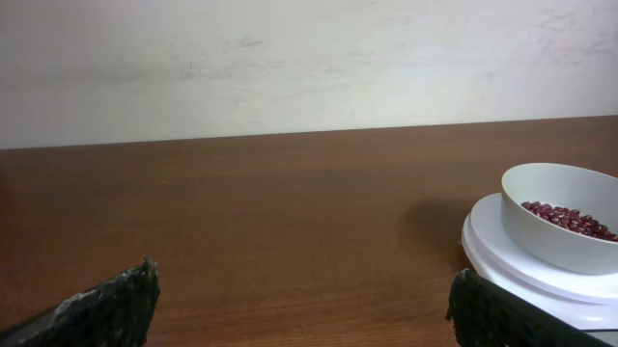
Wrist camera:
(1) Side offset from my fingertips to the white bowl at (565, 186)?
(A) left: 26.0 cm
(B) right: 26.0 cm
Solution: B
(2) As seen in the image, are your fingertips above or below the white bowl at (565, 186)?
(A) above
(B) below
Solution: B
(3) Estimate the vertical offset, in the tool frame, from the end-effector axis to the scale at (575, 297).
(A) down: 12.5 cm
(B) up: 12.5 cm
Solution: A
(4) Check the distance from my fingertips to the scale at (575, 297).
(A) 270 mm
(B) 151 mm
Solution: A
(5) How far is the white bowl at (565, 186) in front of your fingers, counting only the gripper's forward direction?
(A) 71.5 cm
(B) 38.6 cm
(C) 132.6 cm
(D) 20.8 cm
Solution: D
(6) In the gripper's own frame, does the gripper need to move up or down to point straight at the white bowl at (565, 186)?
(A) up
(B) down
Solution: B
